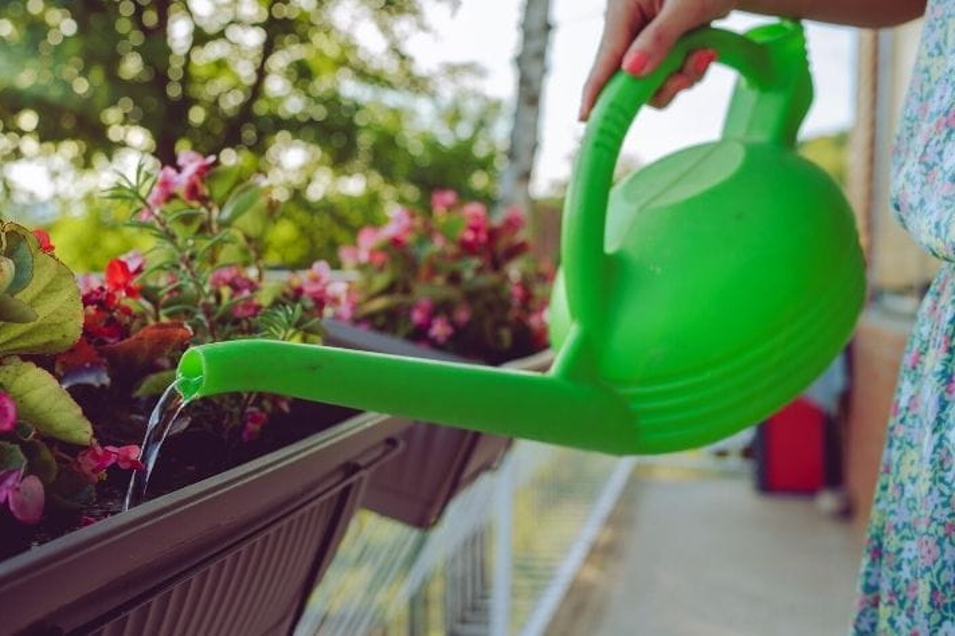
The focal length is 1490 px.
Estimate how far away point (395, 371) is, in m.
0.791
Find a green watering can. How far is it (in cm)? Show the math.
Location: (638, 285)
Edge pixels: (187, 397), (837, 193)
Apparent size = sqrt((837 - 187)^2 + (397 - 193)^2) = 681 px
Real size ≈ 41.5 cm
Distance from the camera = focal length * real size / apparent size = 1490 * 41.5 / 681 = 90.8 cm
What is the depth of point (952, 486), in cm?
87.6
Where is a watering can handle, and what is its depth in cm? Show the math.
Location: (622, 101)
Edge pixels: (560, 358), (791, 23)
Apparent size = sqrt((791 - 560)^2 + (358 - 23)^2) = 407 px
Real size ≈ 25.6 cm
Distance from the camera = focal length * real size / apparent size = 1490 * 25.6 / 407 = 93.7 cm
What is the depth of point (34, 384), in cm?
74.7
